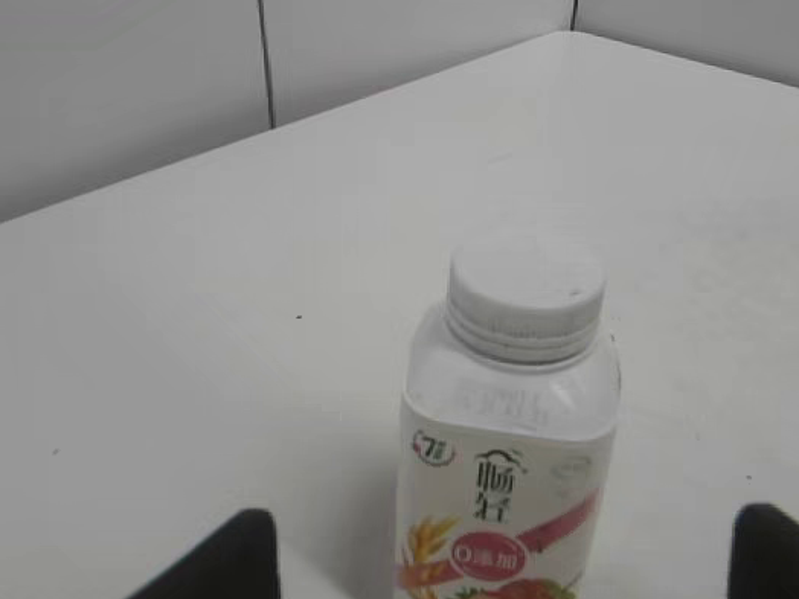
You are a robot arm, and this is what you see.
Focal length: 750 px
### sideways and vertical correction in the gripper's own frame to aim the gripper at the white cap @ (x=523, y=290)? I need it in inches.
right 0.2 inches / up 0.9 inches

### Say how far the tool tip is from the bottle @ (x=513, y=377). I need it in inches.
~2.6 inches

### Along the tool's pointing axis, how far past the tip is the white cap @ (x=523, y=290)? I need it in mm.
~69 millimeters

